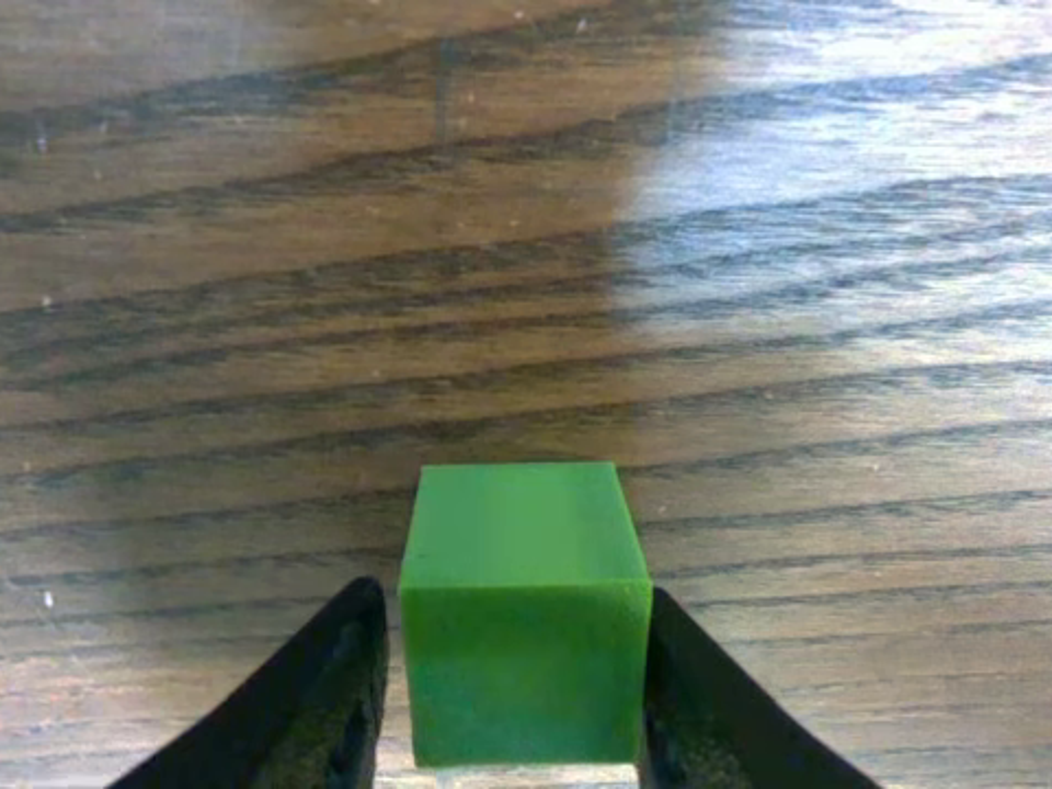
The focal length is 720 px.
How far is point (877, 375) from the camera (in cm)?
9.3
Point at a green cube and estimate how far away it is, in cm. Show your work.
Location: (522, 581)
Endpoints: (404, 616), (650, 610)
Apparent size = sqrt((650 - 404)**2 + (616 - 610)**2) = 246 px
Actual size ~ 2.5 cm
Distance from the camera = focal length * actual size / apparent size = 720 * 2.5 / 246 = 7.3 cm
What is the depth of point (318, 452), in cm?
9.6
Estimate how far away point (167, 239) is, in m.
0.085
